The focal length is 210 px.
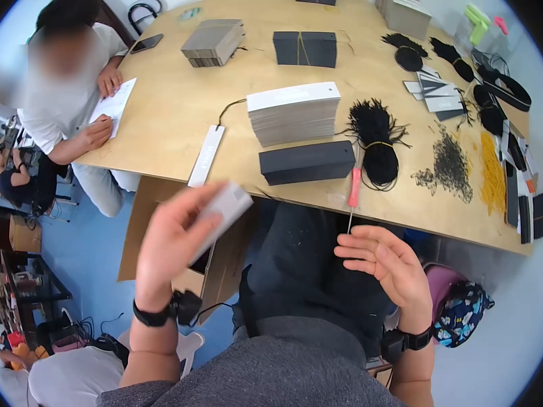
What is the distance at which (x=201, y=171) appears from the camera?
0.35 meters

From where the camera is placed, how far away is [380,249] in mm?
218

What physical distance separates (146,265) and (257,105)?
0.775 ft

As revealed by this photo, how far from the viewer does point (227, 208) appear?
0.24 m

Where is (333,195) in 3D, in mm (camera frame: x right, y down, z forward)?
(98, -12, 322)

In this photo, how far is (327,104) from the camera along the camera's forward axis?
0.26m

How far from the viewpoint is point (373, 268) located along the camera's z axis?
0.27 m

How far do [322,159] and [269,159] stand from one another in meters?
0.07

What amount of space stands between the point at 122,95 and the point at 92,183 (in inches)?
21.31

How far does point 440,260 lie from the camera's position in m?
0.82

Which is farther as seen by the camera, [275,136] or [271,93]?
[275,136]

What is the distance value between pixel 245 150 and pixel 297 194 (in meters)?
0.12

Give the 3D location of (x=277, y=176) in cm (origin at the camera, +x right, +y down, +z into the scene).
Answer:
(0.8, -4.0, 30.6)

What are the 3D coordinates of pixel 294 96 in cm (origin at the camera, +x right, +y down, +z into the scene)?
(3.2, -14.0, 24.8)

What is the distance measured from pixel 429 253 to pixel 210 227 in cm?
107.7

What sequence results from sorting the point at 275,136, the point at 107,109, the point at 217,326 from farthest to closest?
1. the point at 217,326
2. the point at 107,109
3. the point at 275,136

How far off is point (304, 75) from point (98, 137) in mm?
511

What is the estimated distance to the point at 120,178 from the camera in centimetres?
68.6

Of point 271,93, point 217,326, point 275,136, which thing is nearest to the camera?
point 271,93

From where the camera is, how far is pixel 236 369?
198 mm

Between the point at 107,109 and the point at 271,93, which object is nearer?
the point at 271,93

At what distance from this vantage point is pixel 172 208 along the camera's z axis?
199mm
